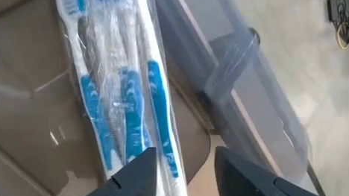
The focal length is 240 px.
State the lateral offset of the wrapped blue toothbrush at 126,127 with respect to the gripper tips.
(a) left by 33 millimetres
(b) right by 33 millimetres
(a) left by 33 millimetres
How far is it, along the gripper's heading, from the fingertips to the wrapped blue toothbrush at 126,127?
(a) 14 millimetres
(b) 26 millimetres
(b) 26 millimetres
